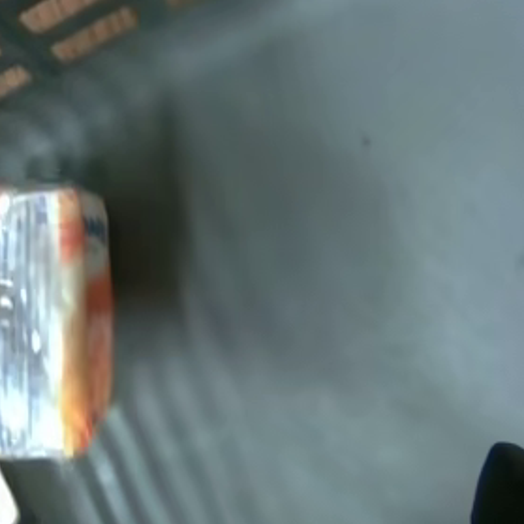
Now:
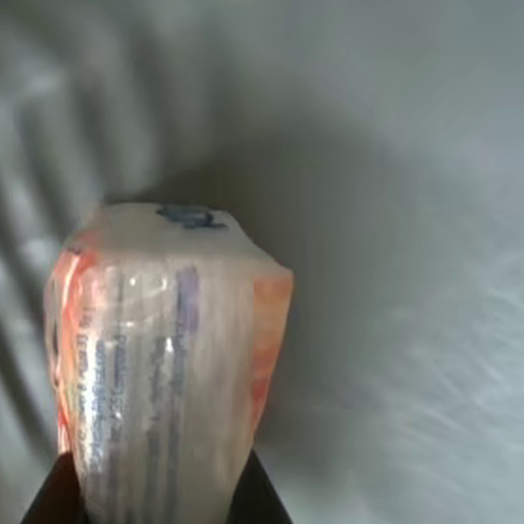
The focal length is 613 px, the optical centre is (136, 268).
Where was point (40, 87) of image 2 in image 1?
[38, 150]
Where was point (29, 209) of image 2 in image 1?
hidden
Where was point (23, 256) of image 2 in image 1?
hidden
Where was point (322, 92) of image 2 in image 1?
[188, 150]
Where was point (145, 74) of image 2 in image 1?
[95, 143]
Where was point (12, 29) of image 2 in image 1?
[23, 121]
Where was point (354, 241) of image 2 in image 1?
[211, 229]
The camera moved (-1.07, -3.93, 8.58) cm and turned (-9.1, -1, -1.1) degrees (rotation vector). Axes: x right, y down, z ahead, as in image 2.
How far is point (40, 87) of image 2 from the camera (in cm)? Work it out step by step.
Match in image 1: (38, 150)
Lens distortion: small
Corrected for the turn = (38, 150) rotated by (9.1, 1, 1.1) degrees = (48, 44)
Disparity in y = 44 - 87 = -43 px
Pixels from centre = 44 - 268 = -224 px
Depth = (focal length × move down - pixels from centre × move ahead) / disparity = (613 × (-3.93) - (-224) × 8.58) / (-43) = (-2409.09 - (-1921.92)) / (-43) = -487.17 / (-43) = 11.3 cm
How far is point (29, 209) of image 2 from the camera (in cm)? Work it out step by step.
Match in image 1: hidden, so can't triangulate
Depth by eye ≈ 11.9 cm
